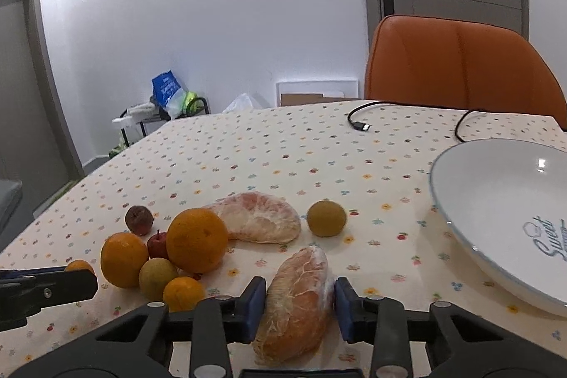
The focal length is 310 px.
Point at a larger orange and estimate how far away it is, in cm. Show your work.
Location: (197, 236)
Endpoints: (197, 208), (197, 273)
Size in pixels = 273 - 208 = 65 px
Actual size ≈ 4.1 cm
Depth = focal length * actual size / size in pixels = 310 * 4.1 / 65 = 19.6 cm
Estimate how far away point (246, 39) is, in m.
1.509
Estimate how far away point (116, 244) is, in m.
0.173
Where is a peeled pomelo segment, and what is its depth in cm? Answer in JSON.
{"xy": [254, 217], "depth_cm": 21.7}
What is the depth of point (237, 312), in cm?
9.7
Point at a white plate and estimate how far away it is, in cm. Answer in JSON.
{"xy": [538, 217], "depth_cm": 19.4}
